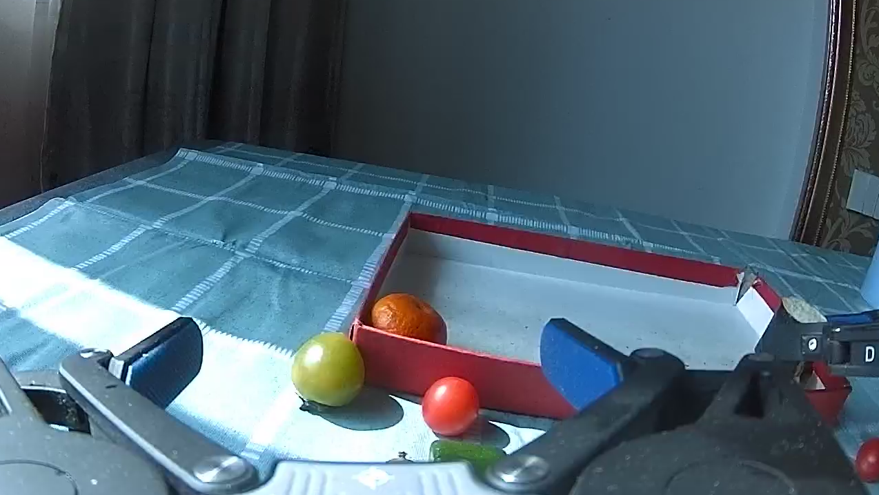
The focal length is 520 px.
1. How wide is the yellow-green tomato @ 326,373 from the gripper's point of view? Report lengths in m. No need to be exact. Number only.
0.03
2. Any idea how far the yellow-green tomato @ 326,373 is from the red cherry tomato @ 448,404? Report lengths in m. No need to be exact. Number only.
0.06
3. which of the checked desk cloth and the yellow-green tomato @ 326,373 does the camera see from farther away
checked desk cloth
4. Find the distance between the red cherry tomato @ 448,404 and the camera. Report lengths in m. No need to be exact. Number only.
0.21
